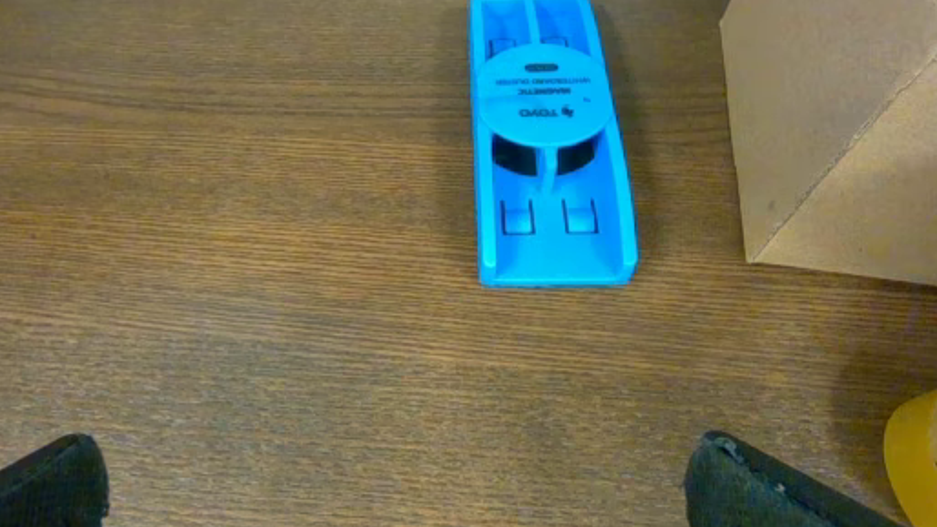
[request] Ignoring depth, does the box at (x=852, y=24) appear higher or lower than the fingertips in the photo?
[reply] higher
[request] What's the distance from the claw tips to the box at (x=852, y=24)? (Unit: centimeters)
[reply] 17.7 centimetres
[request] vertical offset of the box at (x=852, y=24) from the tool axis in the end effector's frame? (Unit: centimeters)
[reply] up by 5.7 centimetres
